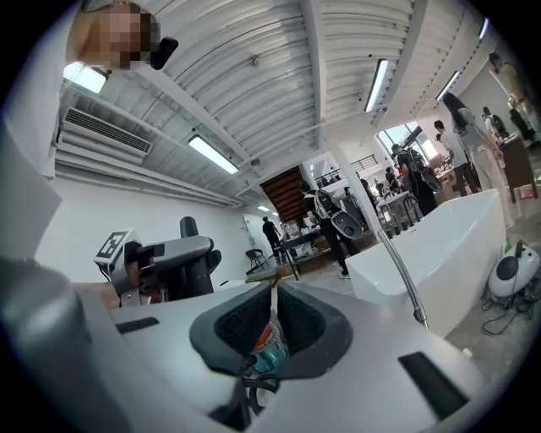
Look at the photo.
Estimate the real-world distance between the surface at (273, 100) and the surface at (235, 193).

about 2805 millimeters

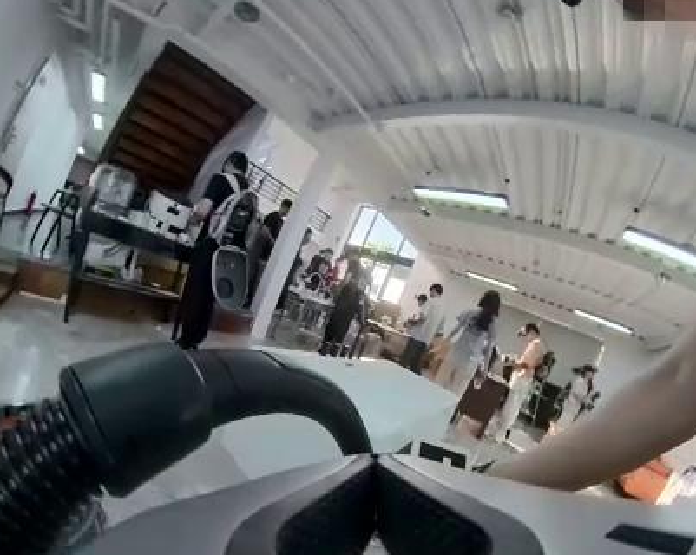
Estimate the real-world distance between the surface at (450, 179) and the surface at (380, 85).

about 1485 millimeters

